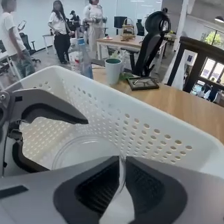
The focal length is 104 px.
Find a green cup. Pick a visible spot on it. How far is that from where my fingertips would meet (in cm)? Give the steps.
Where the fingertips would meet: pixel (116, 154), depth ≈ 10.7 cm
Green cup: pixel (114, 70), depth ≈ 49.5 cm
Forward = object depth - fingertip depth = 49.5 - 10.7 = 38.8 cm
Right of the fingertips ≈ -3.6 cm
Down from the fingertips ≈ -22.4 cm
Straight-line distance = √(forward² + right² + down²) = √(38.8² + (-3.6)² + (-22.4)²) = 44.9 cm
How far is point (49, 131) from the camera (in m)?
0.257
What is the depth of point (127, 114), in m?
0.161
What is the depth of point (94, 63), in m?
0.814
